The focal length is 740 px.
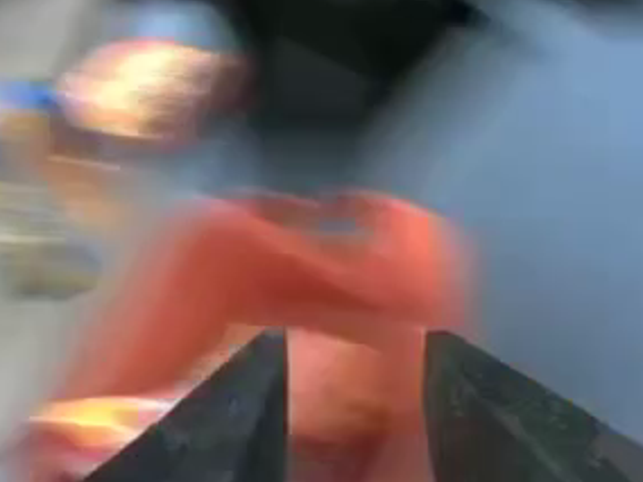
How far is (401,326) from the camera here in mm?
307

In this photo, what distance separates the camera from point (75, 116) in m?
0.394

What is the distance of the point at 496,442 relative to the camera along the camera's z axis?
0.077 meters

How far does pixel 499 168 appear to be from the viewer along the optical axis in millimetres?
386

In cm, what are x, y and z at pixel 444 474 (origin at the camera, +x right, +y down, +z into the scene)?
(1.5, 2.9, 9.3)

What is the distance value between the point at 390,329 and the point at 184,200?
21.5 centimetres

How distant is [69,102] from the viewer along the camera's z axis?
1.265 ft

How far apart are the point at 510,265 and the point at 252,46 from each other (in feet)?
0.628

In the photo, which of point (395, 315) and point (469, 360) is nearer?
point (469, 360)

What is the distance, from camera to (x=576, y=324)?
318 millimetres

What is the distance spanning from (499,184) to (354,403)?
0.150 m

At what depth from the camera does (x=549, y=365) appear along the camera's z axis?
1.023ft

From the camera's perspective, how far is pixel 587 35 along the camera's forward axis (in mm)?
416

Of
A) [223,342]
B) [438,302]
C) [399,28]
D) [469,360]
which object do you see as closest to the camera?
[469,360]

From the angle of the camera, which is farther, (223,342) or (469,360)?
(223,342)

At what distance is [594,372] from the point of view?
302mm

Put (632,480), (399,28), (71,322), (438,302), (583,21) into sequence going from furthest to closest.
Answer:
(583,21) → (71,322) → (438,302) → (399,28) → (632,480)

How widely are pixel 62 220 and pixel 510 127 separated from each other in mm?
258

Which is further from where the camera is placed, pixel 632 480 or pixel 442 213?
pixel 442 213

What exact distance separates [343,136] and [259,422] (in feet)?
0.429

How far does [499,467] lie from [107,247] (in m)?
0.318

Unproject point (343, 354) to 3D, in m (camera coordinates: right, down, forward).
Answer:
(0.008, 0.046, 0.302)

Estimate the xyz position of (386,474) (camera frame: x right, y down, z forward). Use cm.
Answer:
(2.4, 8.7, 27.5)
